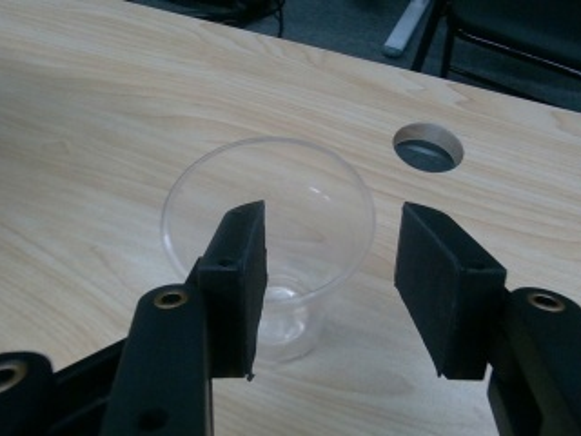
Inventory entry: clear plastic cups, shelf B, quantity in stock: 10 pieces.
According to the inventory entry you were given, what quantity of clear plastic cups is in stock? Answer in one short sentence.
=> The entry lists 10 pieces in stock.
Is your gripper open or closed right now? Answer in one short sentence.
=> My gripper is open.
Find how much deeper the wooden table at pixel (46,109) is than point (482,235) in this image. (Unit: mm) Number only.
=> 66
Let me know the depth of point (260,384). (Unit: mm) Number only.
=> 189
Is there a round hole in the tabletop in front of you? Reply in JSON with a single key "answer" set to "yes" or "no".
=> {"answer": "yes"}
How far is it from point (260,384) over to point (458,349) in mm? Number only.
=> 132
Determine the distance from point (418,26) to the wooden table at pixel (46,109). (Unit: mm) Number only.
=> 1550
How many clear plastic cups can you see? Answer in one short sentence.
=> I can see one clear plastic cup.
